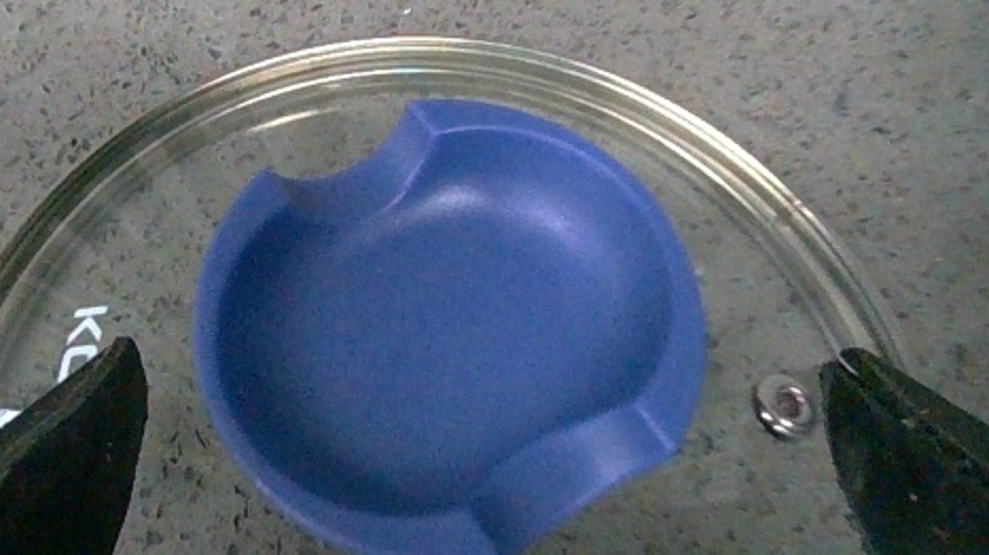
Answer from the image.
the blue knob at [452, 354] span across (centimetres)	6
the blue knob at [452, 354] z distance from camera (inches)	4
